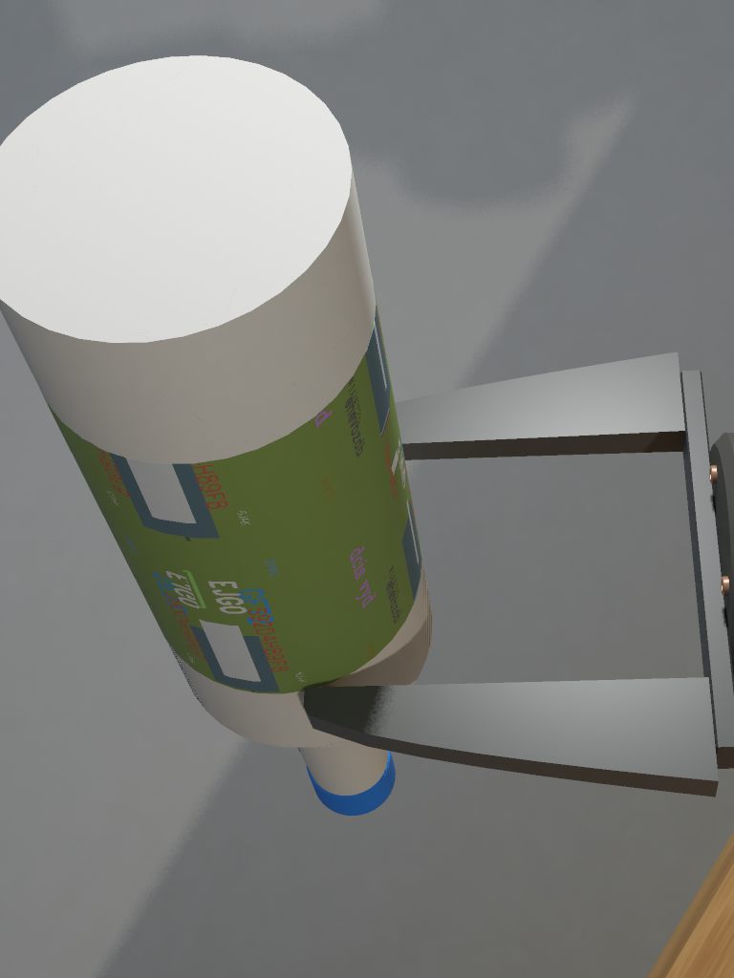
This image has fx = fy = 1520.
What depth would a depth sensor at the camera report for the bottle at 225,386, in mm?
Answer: The depth of the bottle at 225,386 is 292 mm.
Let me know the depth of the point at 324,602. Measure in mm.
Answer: From where the picture was taken, the point at 324,602 is about 369 mm away.
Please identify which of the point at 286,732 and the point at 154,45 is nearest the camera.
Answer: Between the point at 286,732 and the point at 154,45, the lens is nearest to the point at 286,732.
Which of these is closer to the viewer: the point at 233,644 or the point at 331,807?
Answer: Between the point at 233,644 and the point at 331,807, the lens is nearest to the point at 233,644.
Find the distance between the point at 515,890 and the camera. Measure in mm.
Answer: By my estimate, the point at 515,890 is 1578 mm from the camera.
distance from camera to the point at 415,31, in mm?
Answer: Seen from the camera, the point at 415,31 lies at a depth of 1632 mm.
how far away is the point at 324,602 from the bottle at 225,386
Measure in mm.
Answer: The bottle at 225,386 and the point at 324,602 are 92 mm apart.
